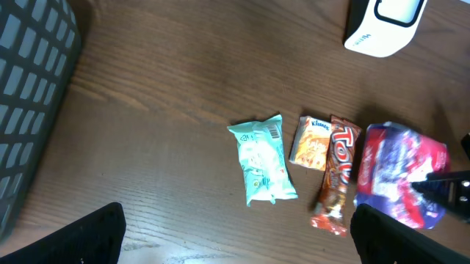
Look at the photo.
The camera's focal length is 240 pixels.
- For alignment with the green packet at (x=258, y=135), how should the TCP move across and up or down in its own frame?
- Right 31 millimeters, down 81 millimeters
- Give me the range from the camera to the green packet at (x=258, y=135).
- Approx. 339 millimeters
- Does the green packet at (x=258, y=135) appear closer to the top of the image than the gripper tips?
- Yes
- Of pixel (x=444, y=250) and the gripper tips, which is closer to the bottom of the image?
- Pixel (x=444, y=250)
